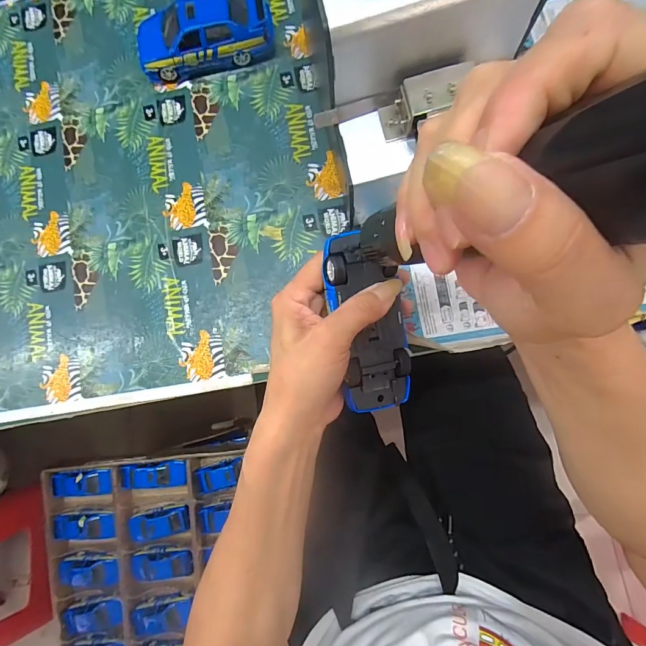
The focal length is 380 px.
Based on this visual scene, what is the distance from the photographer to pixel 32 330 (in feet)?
1.15

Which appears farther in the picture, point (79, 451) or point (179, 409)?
point (179, 409)

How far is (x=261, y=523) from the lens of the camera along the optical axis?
0.28m

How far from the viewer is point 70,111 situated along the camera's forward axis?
1.237 feet

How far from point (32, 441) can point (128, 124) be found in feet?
3.02

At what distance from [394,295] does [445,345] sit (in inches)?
3.28

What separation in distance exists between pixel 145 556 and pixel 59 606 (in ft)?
0.68

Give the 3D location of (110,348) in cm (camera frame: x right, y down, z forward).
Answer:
(-20.1, 2.4, 34.5)

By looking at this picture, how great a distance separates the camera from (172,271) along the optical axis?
349 mm

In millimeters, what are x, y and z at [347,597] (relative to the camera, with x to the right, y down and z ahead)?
(25, 290, 397)

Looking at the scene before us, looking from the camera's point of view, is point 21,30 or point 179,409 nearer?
point 21,30

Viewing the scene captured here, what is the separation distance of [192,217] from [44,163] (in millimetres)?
174

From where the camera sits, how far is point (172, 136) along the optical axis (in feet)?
1.21

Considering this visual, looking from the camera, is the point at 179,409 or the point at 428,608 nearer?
the point at 428,608

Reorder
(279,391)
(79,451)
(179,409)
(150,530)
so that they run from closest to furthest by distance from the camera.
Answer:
1. (279,391)
2. (150,530)
3. (79,451)
4. (179,409)

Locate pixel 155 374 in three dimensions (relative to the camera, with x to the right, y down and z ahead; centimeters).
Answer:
(-15.5, 4.7, 33.9)

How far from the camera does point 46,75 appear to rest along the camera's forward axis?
385 millimetres

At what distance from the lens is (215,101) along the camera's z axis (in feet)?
1.21

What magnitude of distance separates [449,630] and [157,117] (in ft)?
1.77

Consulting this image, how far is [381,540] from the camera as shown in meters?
0.42

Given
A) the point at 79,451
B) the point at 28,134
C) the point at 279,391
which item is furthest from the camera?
the point at 79,451

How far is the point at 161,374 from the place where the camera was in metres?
0.34

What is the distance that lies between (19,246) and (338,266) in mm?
332
